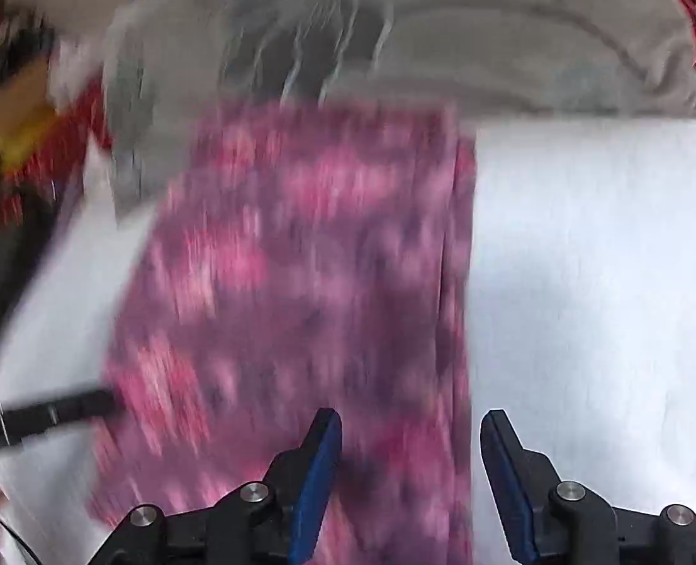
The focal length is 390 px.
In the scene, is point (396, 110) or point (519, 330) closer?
point (519, 330)

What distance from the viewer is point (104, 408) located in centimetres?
19.2

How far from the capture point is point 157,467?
16.6 cm

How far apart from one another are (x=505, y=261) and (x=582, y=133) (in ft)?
0.38

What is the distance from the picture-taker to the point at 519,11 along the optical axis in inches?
7.16

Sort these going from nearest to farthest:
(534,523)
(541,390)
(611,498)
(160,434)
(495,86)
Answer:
(534,523) → (611,498) → (541,390) → (160,434) → (495,86)

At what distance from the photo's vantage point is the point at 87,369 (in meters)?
0.26

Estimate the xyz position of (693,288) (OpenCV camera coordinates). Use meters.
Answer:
(0.148, -0.001, 0.118)

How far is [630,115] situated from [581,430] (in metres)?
0.22

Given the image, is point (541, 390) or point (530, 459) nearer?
point (530, 459)

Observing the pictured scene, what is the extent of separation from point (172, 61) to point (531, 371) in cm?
38.0

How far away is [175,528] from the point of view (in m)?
0.07

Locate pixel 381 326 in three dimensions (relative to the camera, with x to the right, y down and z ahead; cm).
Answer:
(1.4, 1.9, 16.6)

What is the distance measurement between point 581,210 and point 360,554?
0.608ft

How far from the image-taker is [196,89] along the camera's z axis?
300mm

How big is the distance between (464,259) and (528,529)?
0.435 feet

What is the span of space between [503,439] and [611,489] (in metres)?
0.06

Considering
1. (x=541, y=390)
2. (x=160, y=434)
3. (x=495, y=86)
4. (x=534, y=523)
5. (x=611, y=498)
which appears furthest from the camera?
(x=495, y=86)

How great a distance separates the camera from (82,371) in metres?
0.27

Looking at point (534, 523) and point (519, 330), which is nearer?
point (534, 523)

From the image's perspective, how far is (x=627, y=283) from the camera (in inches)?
5.32

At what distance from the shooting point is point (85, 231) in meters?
0.51

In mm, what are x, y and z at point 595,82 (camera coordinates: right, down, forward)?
(154, -138, 189)
